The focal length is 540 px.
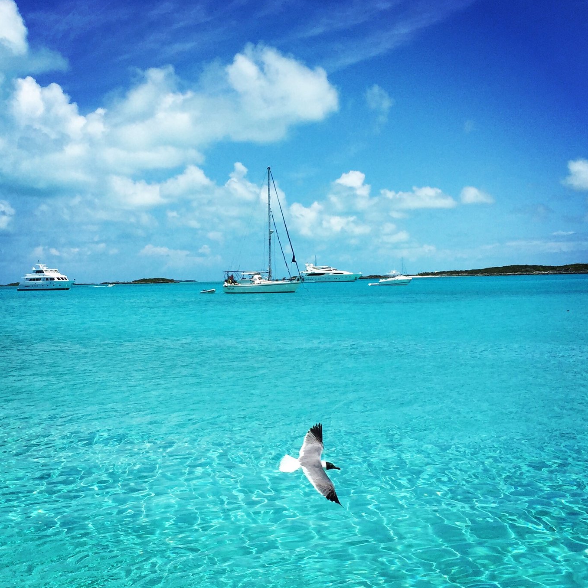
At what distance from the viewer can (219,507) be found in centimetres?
806

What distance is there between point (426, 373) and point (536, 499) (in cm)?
1086

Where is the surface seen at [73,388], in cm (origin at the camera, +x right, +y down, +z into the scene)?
(-688, 296, 1680)

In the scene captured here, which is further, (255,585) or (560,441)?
(560,441)

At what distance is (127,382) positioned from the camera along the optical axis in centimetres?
1764

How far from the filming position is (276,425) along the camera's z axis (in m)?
12.6

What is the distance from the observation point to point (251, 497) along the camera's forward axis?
8.45 meters

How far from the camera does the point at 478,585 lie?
6.02m

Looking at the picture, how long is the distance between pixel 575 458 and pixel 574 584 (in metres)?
4.53

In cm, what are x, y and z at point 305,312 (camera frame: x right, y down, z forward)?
(103, 174, 4884)

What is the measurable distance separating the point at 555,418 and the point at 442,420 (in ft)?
8.79

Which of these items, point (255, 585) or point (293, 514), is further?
point (293, 514)

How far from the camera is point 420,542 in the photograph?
6996mm

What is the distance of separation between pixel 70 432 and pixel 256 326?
25.1 meters

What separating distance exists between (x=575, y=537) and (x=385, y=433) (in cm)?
508

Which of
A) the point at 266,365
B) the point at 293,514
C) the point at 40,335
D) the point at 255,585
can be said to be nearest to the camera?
the point at 255,585

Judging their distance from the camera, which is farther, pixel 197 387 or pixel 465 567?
pixel 197 387

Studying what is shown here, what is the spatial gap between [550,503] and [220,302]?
2574 inches

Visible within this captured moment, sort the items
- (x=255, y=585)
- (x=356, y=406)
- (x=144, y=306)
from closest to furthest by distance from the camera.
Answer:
(x=255, y=585), (x=356, y=406), (x=144, y=306)

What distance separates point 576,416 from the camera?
1300cm

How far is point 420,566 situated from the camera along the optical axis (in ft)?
21.1

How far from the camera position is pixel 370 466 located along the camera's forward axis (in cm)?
978

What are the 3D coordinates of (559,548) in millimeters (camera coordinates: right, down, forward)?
(3298, 3170, 6714)
